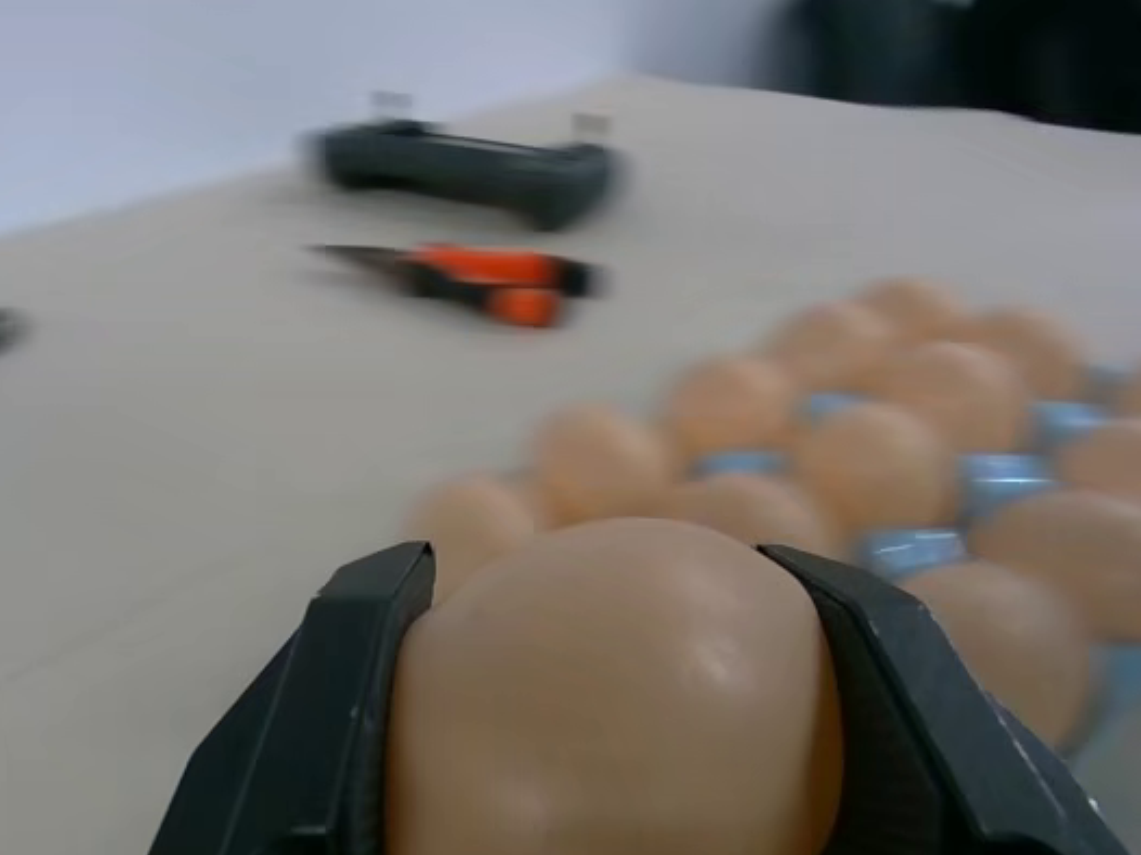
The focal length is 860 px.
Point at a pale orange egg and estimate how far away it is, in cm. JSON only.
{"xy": [604, 769], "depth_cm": 6.6}
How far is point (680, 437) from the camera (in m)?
0.24
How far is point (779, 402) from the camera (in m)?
0.24
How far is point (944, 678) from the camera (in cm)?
6.8
